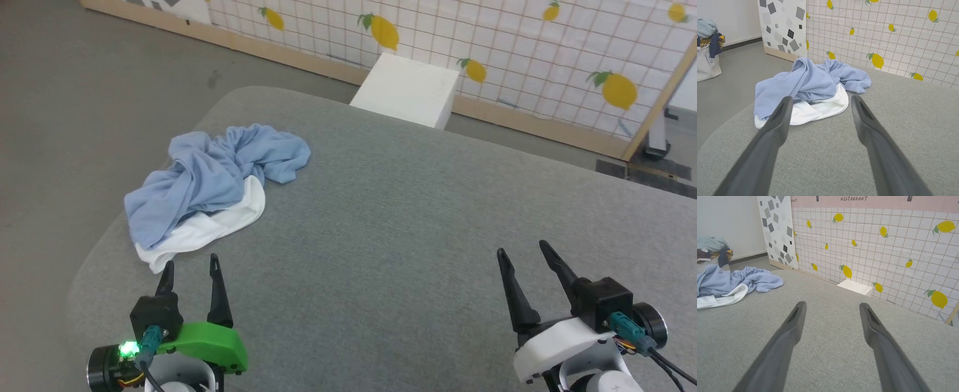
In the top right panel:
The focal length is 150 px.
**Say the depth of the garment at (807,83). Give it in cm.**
About 28.2 centimetres.

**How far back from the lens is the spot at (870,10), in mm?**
About 863 millimetres.

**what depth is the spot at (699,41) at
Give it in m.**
About 0.890 metres.

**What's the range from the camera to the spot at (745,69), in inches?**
About 49.6 inches.

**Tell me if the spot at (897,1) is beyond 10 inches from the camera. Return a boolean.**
True

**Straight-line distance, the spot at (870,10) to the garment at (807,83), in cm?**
About 81.3 centimetres.

